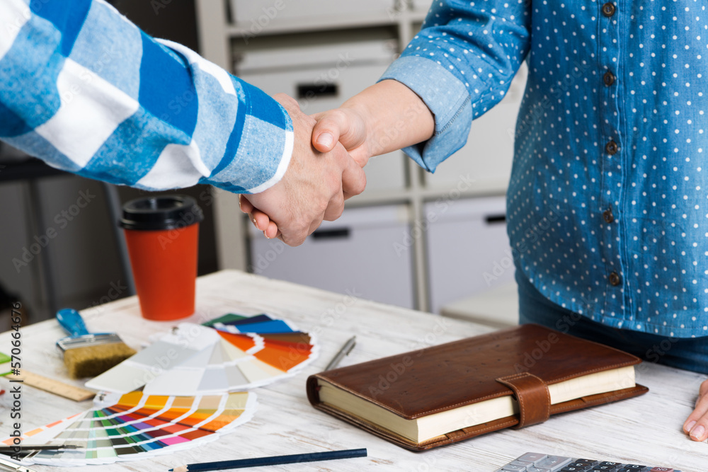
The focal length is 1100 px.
the red paper coffee cup span across: 0.07 m
the paint brush real width: 0.05 m
the red paper coffee cup long side: 0.13 m
